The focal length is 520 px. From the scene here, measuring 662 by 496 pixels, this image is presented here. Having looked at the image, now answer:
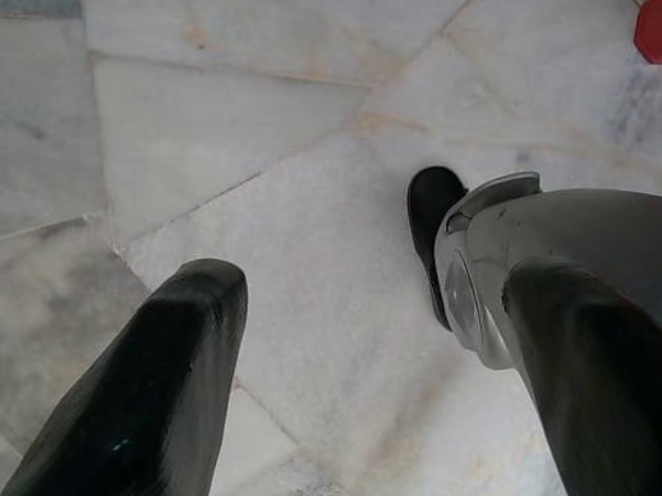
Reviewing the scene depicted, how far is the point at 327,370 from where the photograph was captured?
642 mm

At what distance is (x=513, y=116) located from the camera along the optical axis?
585mm

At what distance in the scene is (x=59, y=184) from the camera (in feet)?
2.13

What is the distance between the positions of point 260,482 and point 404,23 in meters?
0.59

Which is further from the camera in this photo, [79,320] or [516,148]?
[79,320]

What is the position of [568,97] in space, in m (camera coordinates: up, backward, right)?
(0.170, -0.576, 0.269)

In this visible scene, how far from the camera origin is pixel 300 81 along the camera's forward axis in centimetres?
60.3

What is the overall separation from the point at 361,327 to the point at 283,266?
0.12 metres

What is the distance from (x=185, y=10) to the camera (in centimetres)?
60.7

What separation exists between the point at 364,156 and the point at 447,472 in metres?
0.41

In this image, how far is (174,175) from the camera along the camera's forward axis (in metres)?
0.63

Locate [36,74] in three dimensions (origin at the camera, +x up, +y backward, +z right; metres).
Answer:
(0.211, -0.635, -0.358)

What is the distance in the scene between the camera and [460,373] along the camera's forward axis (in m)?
0.62

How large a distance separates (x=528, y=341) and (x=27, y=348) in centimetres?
74.0

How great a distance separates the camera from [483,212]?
25.9cm

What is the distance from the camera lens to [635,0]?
1.826 ft

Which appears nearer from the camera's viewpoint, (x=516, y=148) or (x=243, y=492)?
(x=516, y=148)

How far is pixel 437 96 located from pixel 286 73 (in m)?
0.18

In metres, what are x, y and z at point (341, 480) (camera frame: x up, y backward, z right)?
(-0.298, -0.658, 0.015)

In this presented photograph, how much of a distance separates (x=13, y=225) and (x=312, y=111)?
407 mm
